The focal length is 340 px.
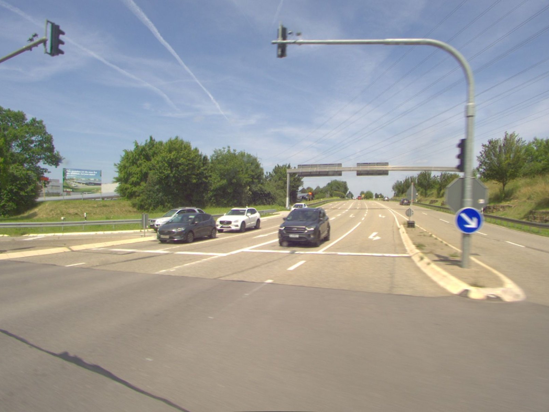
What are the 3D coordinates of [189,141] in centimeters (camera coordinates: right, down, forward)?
(-1155, -836, 4590)

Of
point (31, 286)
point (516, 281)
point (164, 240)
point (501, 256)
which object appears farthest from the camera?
point (164, 240)

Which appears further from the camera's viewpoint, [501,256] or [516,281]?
[501,256]

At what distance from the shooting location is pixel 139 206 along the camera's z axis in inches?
1556

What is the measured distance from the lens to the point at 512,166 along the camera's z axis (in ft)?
130

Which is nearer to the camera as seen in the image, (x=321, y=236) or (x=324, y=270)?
(x=324, y=270)

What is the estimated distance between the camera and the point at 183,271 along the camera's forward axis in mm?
8996

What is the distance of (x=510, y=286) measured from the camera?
6.78 metres

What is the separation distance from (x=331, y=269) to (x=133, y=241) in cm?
1172

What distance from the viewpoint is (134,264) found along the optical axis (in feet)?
32.9

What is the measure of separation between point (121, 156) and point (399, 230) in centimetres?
3743

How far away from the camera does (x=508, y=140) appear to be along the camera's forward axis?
39.6 m

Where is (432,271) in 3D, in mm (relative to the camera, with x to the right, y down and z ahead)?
(3878, 1556, 8283)

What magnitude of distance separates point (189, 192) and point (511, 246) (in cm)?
3688

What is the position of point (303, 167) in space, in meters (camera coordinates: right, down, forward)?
(4.93, -6.32, 58.05)

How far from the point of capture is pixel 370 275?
27.4 feet

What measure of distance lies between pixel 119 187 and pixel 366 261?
37.5m

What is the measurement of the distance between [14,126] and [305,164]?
4106 centimetres

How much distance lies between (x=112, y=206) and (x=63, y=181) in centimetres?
1227

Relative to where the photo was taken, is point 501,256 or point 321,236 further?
point 321,236

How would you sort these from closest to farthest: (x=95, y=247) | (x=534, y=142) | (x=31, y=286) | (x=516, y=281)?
(x=31, y=286)
(x=516, y=281)
(x=95, y=247)
(x=534, y=142)

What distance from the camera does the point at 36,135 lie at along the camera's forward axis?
1696 inches

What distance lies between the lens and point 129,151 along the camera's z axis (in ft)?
139
